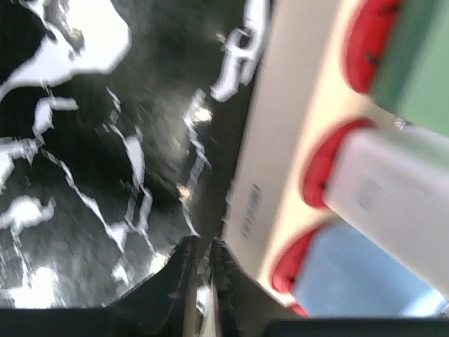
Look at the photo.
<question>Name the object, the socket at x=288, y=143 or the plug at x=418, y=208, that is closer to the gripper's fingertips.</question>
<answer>The socket.</answer>
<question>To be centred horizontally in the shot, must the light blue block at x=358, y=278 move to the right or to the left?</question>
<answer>Left.</answer>
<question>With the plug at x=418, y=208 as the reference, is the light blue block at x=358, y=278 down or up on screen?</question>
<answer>Down.</answer>
